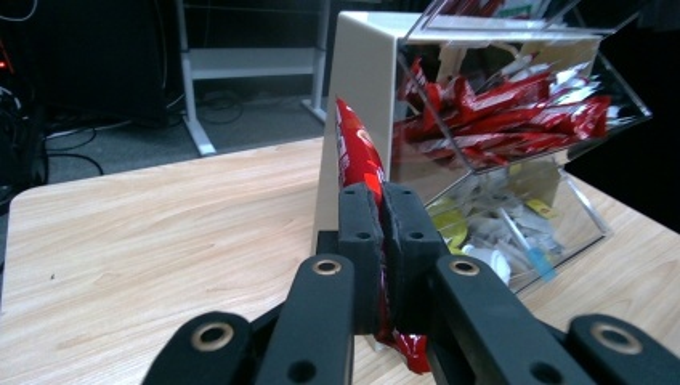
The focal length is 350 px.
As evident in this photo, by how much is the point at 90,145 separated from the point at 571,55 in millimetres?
1862

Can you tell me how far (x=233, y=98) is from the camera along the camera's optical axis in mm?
2177

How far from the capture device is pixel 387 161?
0.780 ft

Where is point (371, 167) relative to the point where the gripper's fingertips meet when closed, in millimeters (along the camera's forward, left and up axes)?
(14, -2, 17)

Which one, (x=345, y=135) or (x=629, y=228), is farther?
(x=629, y=228)

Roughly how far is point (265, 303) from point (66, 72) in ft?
5.544

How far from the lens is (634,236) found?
51.1cm

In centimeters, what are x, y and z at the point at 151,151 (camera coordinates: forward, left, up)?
(162.3, 88.3, 19.4)

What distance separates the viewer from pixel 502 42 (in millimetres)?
260

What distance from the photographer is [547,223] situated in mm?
378

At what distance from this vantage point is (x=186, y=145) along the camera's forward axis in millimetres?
1706

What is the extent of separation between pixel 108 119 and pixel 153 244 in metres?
1.701

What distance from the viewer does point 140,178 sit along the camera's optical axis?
1.491 ft

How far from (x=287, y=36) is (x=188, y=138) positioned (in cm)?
81.1

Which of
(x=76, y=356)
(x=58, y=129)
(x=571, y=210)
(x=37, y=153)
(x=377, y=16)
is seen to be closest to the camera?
(x=377, y=16)

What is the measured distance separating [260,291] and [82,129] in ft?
5.962

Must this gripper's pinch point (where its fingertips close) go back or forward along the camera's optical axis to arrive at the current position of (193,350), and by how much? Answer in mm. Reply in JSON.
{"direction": "back", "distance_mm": 62}

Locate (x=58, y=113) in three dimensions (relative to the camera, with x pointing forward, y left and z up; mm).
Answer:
(1641, 1339, 380)

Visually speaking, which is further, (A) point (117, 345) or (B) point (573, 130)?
(A) point (117, 345)

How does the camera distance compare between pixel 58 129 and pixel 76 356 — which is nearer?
pixel 76 356

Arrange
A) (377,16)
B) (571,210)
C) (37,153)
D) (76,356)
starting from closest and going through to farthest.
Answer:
(377,16) < (76,356) < (571,210) < (37,153)

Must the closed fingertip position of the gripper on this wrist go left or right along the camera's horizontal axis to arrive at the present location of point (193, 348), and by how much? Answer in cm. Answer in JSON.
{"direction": "left", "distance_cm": 3.1}

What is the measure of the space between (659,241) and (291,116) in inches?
72.59

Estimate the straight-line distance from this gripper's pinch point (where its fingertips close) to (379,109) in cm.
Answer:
13.4

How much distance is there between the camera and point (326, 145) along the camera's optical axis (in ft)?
1.034

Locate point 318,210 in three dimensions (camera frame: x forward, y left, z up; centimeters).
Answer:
(34.3, 2.1, -1.8)

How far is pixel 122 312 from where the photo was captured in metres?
0.307
